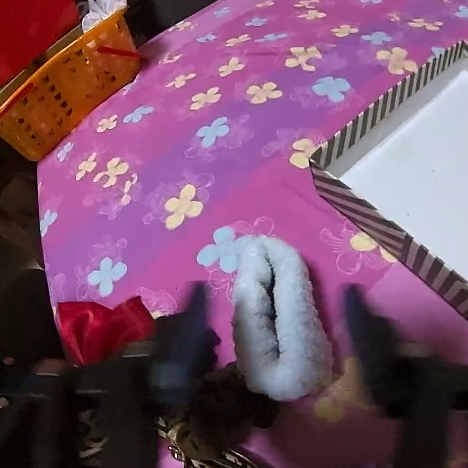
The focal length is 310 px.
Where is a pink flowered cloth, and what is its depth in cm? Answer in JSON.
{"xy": [192, 161], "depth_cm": 27.9}
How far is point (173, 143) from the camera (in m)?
0.30
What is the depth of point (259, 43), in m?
0.39
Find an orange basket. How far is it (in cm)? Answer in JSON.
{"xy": [103, 61], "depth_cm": 39.1}
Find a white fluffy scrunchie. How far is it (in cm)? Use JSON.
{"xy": [282, 344], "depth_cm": 12.5}
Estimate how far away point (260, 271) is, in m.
0.15
